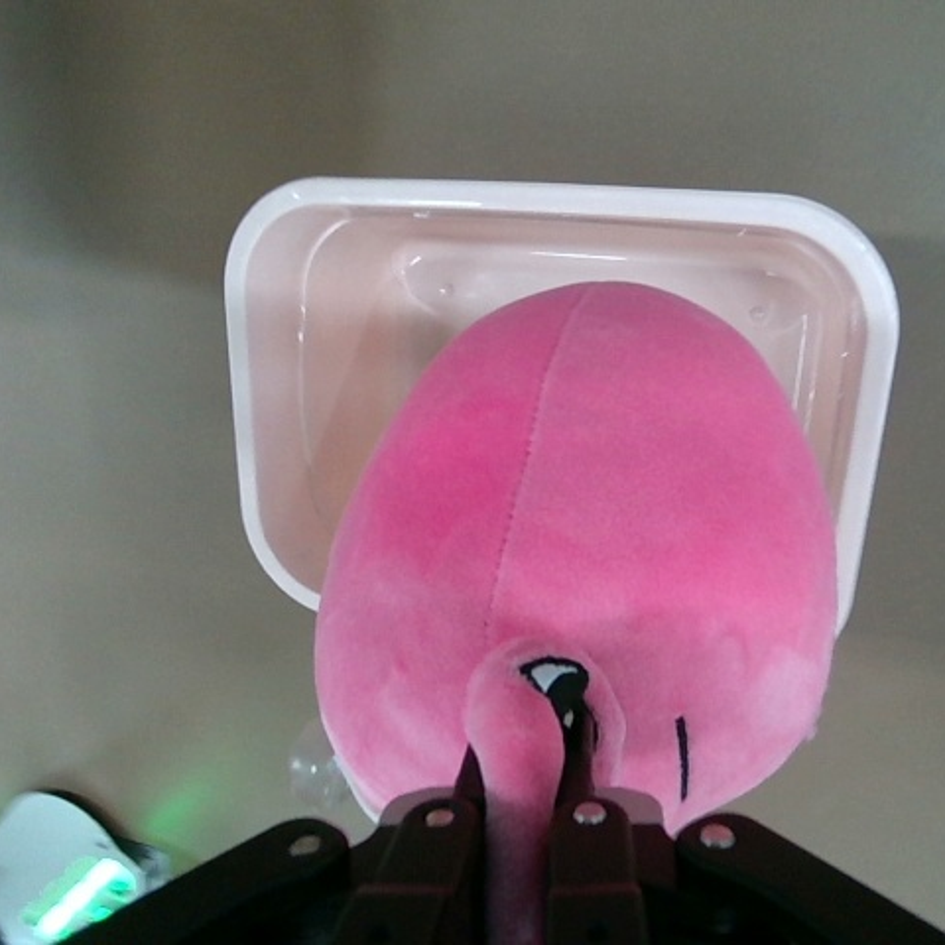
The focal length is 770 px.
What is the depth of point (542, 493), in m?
0.166
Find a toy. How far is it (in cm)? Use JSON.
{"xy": [585, 516], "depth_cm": 16.7}
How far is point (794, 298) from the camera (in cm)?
45.3
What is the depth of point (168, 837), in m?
0.732
